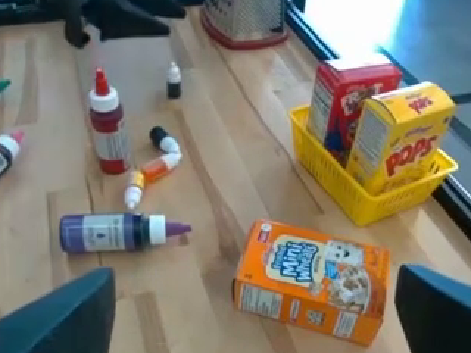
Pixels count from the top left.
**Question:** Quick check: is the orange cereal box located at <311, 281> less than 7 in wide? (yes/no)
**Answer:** yes

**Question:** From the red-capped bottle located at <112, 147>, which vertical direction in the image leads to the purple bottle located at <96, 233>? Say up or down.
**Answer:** down

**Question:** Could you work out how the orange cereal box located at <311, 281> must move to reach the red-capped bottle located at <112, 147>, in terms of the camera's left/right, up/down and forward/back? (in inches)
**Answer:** 7.4 in to the left / 4.9 in up / 4.6 in forward

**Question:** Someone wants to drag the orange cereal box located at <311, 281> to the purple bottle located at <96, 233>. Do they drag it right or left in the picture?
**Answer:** left

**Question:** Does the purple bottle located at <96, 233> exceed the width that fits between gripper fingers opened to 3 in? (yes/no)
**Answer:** no

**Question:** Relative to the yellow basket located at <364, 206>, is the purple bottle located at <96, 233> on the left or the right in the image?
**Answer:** left

